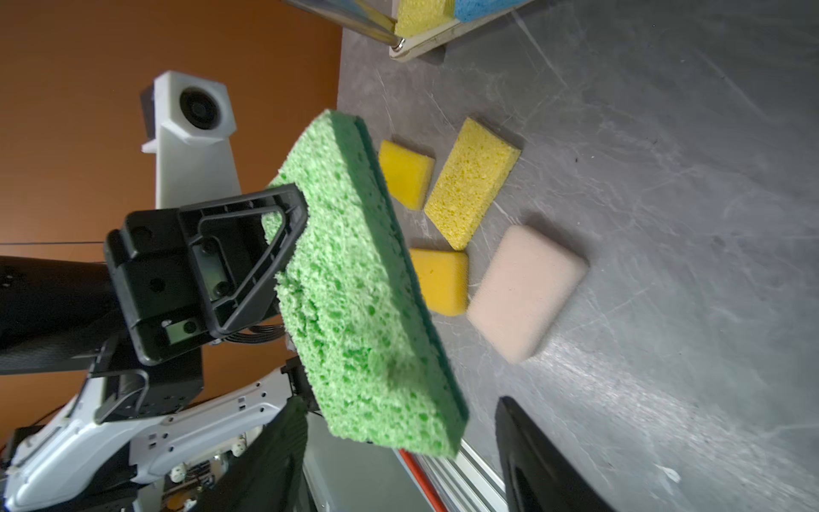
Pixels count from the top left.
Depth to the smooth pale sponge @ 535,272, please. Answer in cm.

about 25.4 cm

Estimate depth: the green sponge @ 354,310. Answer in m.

about 0.104 m

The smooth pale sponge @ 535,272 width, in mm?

about 73 mm

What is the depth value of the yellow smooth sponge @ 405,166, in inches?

about 16.1 in

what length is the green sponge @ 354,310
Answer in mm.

about 112 mm

